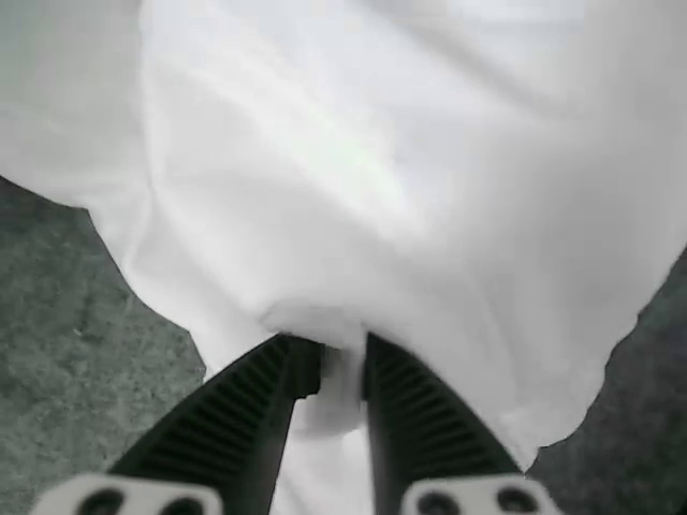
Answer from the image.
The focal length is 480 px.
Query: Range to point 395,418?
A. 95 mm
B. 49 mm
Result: A
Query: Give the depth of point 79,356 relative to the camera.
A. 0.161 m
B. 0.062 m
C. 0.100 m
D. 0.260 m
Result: A
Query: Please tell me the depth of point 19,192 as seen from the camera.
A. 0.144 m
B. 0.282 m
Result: A
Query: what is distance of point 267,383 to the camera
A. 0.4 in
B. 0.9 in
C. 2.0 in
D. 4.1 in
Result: D
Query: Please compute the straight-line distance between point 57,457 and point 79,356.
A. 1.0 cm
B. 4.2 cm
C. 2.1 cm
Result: B
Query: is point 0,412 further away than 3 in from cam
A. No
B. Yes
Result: B
